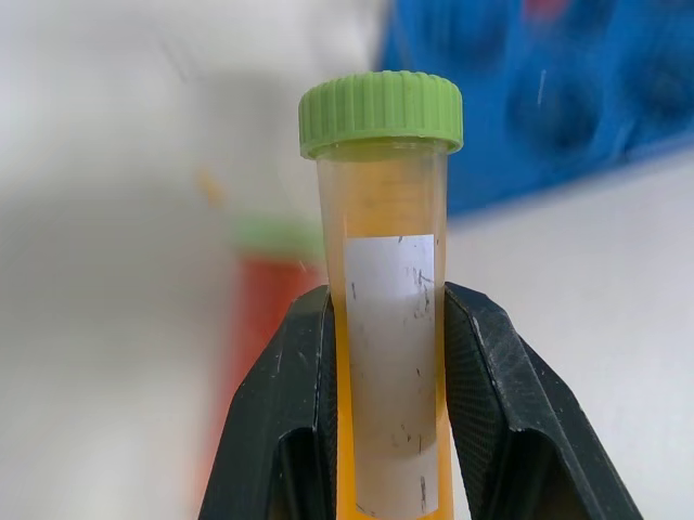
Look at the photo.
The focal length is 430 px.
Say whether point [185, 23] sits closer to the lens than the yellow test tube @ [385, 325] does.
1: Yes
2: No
2
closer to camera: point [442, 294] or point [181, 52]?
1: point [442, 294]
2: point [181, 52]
1
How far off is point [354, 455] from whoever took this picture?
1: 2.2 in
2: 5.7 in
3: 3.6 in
3
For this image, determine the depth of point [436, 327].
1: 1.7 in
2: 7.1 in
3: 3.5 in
3
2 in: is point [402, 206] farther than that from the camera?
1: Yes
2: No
1
